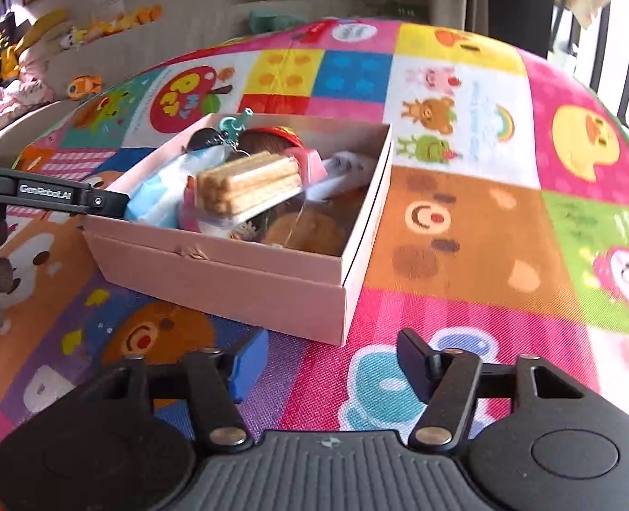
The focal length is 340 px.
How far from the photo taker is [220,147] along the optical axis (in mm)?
262

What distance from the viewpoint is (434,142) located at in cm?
38.7

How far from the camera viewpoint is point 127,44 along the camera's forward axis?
3.885ft

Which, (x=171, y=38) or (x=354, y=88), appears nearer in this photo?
(x=354, y=88)

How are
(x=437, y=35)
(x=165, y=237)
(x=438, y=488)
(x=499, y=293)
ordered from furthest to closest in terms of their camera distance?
1. (x=437, y=35)
2. (x=499, y=293)
3. (x=165, y=237)
4. (x=438, y=488)

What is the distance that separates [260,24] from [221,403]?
116.5 centimetres

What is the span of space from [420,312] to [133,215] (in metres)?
0.203

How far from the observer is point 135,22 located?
47.11 inches

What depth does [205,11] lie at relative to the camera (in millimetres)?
1035

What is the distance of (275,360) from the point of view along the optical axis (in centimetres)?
20.0

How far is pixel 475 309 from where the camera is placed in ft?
0.718

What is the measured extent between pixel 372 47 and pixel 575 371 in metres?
0.475

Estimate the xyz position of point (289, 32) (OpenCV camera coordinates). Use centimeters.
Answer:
(-4.7, -37.4, 50.0)

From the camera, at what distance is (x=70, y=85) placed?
4.030 feet

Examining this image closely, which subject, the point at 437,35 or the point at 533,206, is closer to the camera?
the point at 533,206

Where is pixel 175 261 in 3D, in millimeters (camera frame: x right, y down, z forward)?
(-84, 4, 198)

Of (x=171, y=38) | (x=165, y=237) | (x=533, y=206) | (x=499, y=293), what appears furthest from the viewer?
(x=171, y=38)

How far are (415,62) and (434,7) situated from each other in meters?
0.419

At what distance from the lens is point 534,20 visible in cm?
67.5

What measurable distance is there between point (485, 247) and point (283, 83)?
34.7 cm

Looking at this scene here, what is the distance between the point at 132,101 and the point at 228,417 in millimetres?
609

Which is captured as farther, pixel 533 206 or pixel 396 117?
pixel 396 117

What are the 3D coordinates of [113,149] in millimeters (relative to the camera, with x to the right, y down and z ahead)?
(-328, -171, 480)
